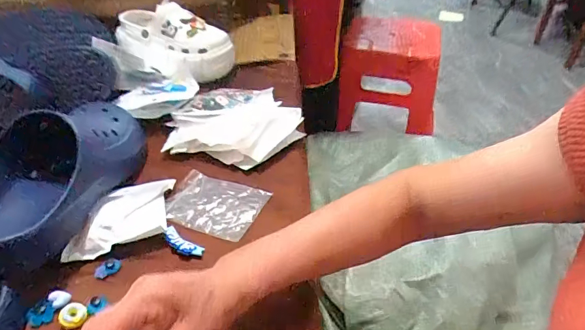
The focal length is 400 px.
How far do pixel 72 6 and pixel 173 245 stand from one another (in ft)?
1.935

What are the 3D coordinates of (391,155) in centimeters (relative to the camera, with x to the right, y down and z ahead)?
(28.2, -2.8, 115.0)

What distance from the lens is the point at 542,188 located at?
32.5 cm

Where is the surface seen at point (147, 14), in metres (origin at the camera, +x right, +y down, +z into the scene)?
(-0.265, -0.276, 0.728)

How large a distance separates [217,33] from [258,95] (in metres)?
0.173

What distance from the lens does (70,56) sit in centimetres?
61.5

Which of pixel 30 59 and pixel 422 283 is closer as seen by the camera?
pixel 30 59

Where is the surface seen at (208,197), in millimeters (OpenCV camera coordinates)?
(-107, 41, 509)

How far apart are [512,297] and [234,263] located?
694 mm

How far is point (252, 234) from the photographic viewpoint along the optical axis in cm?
46.3

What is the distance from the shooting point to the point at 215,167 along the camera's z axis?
555mm

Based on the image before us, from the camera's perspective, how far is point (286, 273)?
0.352 meters

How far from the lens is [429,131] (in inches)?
69.85

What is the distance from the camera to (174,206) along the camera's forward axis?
49.8 cm

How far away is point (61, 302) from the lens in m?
0.396

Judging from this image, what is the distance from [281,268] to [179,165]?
26.5 centimetres

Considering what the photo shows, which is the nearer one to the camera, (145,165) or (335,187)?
(145,165)

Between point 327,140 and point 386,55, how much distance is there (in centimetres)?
33.7

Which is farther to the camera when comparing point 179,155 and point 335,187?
point 335,187

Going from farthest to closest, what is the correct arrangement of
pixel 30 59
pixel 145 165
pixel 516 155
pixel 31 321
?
pixel 30 59 > pixel 145 165 > pixel 31 321 > pixel 516 155

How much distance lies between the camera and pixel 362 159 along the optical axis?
1.136 metres

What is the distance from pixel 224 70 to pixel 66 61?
256 mm

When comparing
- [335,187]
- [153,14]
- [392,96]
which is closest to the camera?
[153,14]
